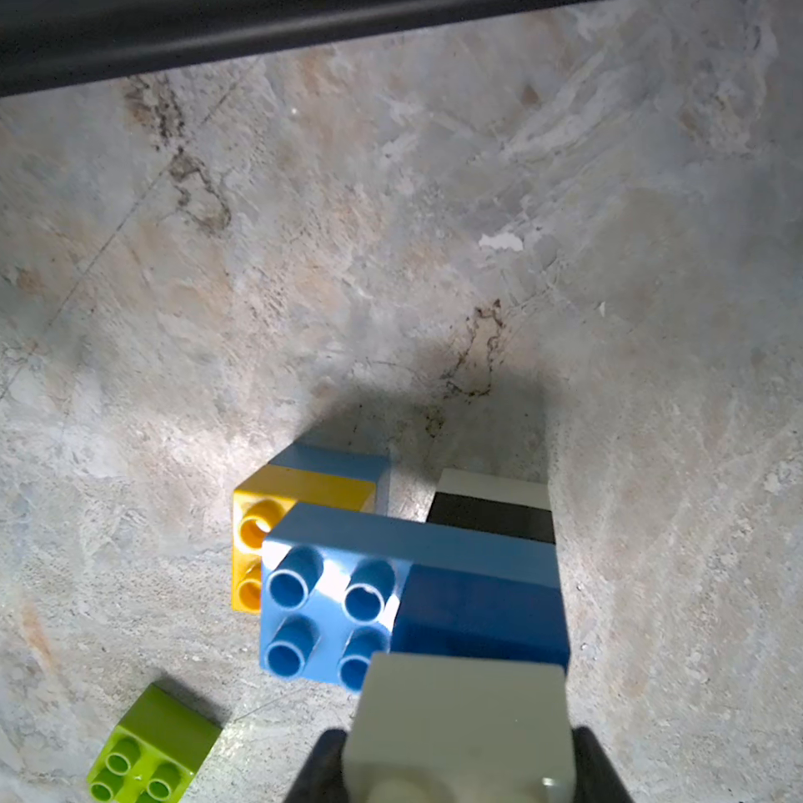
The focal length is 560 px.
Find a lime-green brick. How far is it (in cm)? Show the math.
Pixel: (158, 746)
Opposite edges: (111, 733), (189, 783)
Size in pixels = sqrt((189 - 111)**2 + (783 - 733)**2) = 93 px
Real size ~ 3.2 cm
Distance = focal length * real size / size in pixels = 560 * 3.2 / 93 = 19.3 cm
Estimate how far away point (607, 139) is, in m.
0.144
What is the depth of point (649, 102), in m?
0.141
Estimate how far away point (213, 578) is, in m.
0.196
